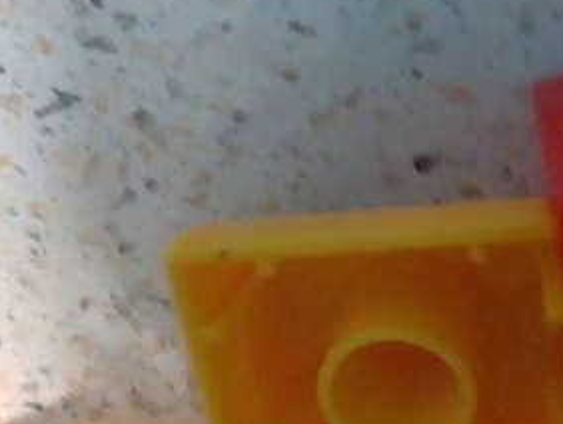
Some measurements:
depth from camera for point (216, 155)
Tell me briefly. Depth: 3.3 in.
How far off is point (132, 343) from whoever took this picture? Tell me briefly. Approximately 3.7 in.
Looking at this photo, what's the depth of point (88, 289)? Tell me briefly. I'd estimate 3.7 in.
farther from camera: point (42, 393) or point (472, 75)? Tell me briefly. I think point (42, 393).
